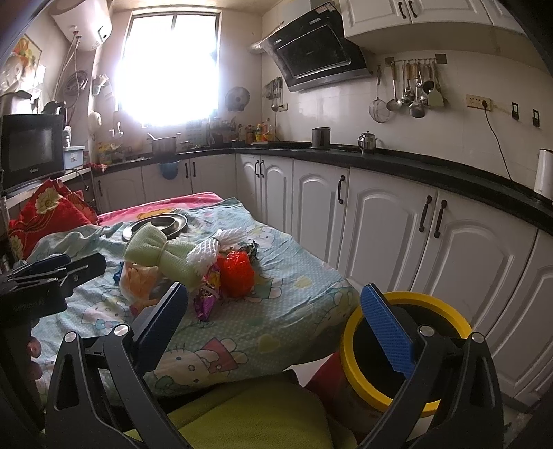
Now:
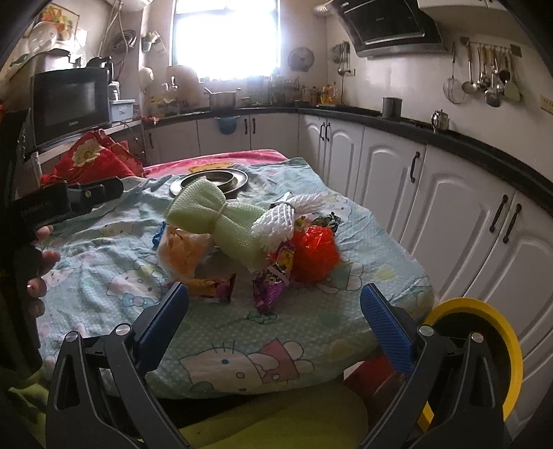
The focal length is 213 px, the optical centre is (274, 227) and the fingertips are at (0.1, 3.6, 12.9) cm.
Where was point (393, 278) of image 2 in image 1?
[310, 285]
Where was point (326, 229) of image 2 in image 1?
[241, 253]
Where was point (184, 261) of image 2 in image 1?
[140, 288]
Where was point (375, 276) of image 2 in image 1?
[293, 285]
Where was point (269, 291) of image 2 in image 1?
[204, 303]
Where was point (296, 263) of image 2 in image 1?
[223, 281]
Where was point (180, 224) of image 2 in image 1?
[135, 260]
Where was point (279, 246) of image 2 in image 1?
[208, 269]
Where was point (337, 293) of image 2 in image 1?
[260, 301]
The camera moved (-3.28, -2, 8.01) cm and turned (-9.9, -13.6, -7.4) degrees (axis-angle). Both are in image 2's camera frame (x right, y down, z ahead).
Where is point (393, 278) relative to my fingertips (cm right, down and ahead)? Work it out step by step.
In image 1: (310, 285)
Lens distortion: too large to triangulate
Estimated depth ~ 25.6 cm
Right of the camera ~ 16.5 cm
Down from the camera ~ 7.2 cm
From the fingertips = (right, down, depth) - fingertips = (16.5, 7.2, 25.6) - (0.1, 3.6, 12.9) = (16.4, 3.6, 12.7) cm
Between the fingers? no
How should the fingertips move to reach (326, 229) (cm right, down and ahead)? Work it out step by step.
In image 1: (241, 253)
Lens distortion: small
With the camera's turn undone = (241, 253) rotated by (9.9, 13.6, 7.4) degrees = (291, 215)
Shift in x = 291 - 326 = -35 px
Pixels from centre = 291 - 274 = 17 px
Depth = (focal length * move right - pixels from centre * move ahead) / shift = (213 * (-3.28) - 17 * 8.01) / (-35) = (-698.64 - 136.17) / (-35) = -834.81 / (-35) = 23.9 cm
Right of the camera = (x - centre x) * depth / focal length = (326 - 274) * 23.9 / 213 = 5.8 cm
Down from the camera = (y - centre y) * depth / focal length = (229 - 227) * 23.9 / 213 = 0.2 cm
From the fingertips = (right, down, depth) - fingertips = (5.8, 0.2, 23.9) - (0.1, 3.6, 12.9) = (5.7, -3.4, 11.0) cm
Between the fingers? no
